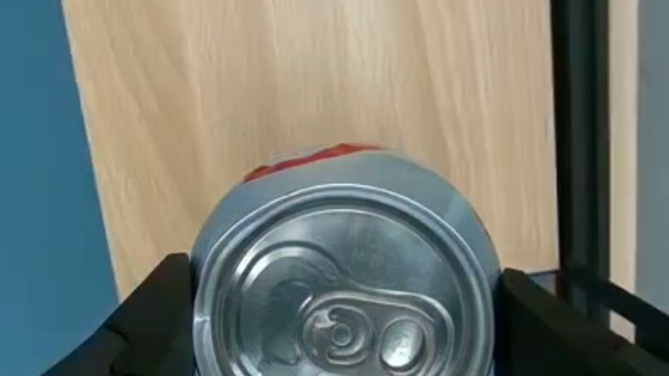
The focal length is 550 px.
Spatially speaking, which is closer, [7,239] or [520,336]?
[520,336]

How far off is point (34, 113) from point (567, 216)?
0.870ft

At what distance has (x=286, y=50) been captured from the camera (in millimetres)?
232

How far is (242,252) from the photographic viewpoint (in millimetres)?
94

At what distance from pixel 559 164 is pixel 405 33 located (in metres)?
0.101

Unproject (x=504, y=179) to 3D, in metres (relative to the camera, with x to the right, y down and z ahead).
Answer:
(0.075, -0.004, 0.249)

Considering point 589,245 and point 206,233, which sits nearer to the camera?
point 206,233

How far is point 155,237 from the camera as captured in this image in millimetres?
235

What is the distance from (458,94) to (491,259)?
0.154 m

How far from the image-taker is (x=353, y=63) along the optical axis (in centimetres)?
23.5

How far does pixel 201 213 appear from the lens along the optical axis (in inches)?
9.27

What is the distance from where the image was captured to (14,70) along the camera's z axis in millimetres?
258

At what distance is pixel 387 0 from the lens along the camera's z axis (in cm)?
23.4

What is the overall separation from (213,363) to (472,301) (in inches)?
1.79

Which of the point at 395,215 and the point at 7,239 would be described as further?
the point at 7,239

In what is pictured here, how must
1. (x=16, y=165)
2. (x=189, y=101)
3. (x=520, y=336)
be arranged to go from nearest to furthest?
(x=520, y=336), (x=189, y=101), (x=16, y=165)

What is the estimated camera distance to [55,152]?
0.265 meters

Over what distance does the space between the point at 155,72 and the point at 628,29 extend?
224mm

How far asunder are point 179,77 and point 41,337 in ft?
0.533

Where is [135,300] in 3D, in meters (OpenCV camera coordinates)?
(-0.031, 0.017, 0.083)

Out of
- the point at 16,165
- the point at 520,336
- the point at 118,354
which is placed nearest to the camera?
the point at 118,354

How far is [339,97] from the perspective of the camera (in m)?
0.237

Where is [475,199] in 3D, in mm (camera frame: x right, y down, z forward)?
(62, 5, 247)
